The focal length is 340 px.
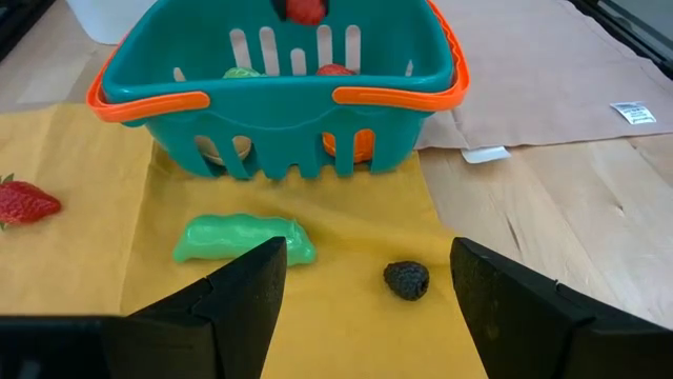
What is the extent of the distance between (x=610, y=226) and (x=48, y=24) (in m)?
0.668

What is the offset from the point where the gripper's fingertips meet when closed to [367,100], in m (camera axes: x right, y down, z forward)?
(0.005, -0.069, 0.073)

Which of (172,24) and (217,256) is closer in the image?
(217,256)

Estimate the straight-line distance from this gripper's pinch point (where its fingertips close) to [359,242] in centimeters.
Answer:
12.1

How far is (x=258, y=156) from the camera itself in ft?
0.736

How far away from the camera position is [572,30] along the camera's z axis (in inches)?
16.47

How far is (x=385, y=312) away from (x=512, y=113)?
23.9 cm

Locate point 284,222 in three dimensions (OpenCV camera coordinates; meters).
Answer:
(-0.036, 0.019, 0.224)

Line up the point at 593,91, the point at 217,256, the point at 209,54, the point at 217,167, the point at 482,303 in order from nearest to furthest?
1. the point at 482,303
2. the point at 217,256
3. the point at 217,167
4. the point at 209,54
5. the point at 593,91

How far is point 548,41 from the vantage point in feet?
1.327

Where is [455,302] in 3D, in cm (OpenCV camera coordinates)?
(7.1, 6.7, 20.8)

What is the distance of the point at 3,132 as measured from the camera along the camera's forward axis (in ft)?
1.004

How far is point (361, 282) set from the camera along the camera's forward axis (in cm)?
21.5

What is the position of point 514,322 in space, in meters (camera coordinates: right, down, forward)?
(0.038, 0.028, 0.074)

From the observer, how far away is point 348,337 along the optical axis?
0.640ft

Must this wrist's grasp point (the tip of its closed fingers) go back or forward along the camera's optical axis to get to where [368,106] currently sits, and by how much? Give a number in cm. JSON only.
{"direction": "forward", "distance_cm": 8.3}

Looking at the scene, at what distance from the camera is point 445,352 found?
0.627ft

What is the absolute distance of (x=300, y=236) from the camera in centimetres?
22.0

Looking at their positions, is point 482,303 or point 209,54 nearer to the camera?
point 482,303

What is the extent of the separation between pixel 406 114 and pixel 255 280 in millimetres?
156

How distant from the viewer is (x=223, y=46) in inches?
11.93

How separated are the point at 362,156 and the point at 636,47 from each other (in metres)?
0.382

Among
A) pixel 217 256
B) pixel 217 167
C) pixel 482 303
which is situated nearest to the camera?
pixel 482 303

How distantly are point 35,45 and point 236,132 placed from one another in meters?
0.408

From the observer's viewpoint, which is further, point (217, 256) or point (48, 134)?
point (48, 134)

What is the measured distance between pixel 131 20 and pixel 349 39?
27.1 cm

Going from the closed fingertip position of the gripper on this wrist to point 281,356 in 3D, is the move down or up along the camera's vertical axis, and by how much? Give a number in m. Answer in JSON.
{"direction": "down", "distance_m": 0.072}
